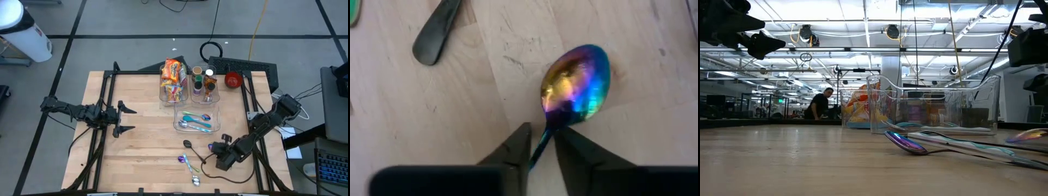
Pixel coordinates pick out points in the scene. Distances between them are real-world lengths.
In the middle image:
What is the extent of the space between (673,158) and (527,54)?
107 mm

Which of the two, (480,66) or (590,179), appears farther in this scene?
(480,66)

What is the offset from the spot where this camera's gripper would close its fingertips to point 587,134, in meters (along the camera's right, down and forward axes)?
(0.026, 0.002, -0.009)

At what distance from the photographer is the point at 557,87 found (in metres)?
0.086

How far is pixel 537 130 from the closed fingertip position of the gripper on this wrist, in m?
0.010

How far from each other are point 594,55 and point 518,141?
5.7 centimetres

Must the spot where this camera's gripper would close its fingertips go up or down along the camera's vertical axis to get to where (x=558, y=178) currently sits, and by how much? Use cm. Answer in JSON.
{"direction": "down", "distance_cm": 2.9}

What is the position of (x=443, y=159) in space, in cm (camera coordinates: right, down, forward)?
(-4.7, 3.6, 10.2)

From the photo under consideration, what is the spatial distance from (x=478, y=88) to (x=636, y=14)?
102 mm

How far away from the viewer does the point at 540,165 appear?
0.333ft

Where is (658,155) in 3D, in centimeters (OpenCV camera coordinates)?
(8.1, 3.4, 10.5)

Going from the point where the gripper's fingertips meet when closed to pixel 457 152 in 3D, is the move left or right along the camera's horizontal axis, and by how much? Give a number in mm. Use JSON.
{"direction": "left", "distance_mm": 50}

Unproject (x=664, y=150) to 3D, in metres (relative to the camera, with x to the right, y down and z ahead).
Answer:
(0.085, 0.031, 0.105)

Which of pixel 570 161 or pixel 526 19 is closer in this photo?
pixel 570 161

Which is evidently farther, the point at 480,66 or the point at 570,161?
the point at 480,66

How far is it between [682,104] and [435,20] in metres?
0.152

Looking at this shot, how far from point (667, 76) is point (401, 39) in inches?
6.16

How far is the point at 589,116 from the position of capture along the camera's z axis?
9.0 centimetres

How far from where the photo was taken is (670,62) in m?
0.103

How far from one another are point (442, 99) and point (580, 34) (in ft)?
0.289

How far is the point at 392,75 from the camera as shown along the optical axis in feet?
0.330

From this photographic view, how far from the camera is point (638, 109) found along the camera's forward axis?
4.09 inches

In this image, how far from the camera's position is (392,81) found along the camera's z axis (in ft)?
0.331

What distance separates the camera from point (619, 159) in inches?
2.43

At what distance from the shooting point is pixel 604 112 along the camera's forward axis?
0.100m
